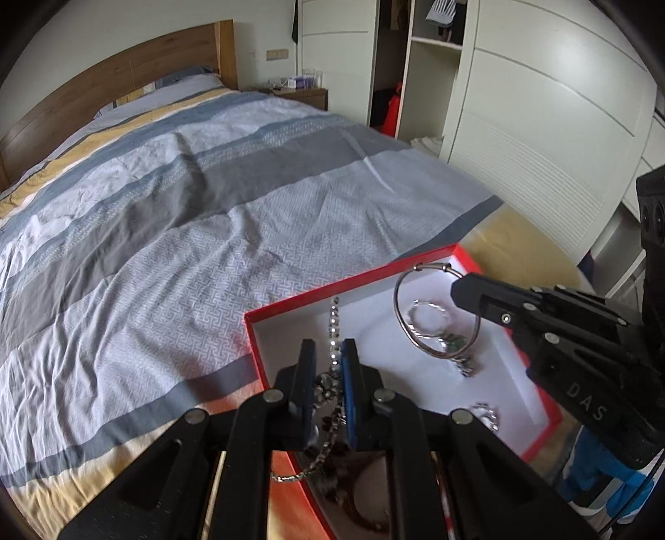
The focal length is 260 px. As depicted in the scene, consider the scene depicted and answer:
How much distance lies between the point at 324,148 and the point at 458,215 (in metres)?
0.254

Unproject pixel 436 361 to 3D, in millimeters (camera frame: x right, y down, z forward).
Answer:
(92, 70, 196)

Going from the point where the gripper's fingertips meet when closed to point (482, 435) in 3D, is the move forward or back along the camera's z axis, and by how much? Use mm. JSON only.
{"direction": "back", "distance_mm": 77}

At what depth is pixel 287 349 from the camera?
199 millimetres

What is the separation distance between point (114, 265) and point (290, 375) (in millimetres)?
304

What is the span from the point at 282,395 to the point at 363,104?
1.529m

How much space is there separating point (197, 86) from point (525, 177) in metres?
1.583

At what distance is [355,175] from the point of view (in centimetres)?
34.6

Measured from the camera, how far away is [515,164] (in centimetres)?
71.6

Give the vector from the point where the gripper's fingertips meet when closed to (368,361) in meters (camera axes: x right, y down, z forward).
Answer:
(0.031, 0.031, 0.066)

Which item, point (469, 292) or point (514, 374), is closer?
point (469, 292)

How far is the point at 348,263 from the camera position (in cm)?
24.7

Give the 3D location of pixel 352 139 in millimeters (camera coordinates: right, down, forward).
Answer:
(42, -256, 416)

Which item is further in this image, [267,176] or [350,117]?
[350,117]

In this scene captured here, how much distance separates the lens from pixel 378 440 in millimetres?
65

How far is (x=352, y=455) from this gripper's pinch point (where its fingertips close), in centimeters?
9.2

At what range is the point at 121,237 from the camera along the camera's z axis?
10.62 inches

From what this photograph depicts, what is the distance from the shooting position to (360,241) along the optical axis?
26.2 centimetres

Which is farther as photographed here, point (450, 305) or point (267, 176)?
point (267, 176)

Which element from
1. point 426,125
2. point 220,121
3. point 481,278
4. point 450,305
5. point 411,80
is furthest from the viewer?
point 426,125

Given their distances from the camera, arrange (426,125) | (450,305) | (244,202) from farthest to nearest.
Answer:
(426,125) → (244,202) → (450,305)

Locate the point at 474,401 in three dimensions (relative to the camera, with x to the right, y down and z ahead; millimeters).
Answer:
(125, 104, 175)

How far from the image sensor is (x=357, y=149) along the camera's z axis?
39.7 centimetres

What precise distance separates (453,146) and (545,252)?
0.880 m

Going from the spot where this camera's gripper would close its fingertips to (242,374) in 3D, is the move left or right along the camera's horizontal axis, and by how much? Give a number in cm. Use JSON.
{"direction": "left", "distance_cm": 6.8}

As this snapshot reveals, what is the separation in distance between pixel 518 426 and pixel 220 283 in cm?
31.5

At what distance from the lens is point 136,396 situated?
158 millimetres
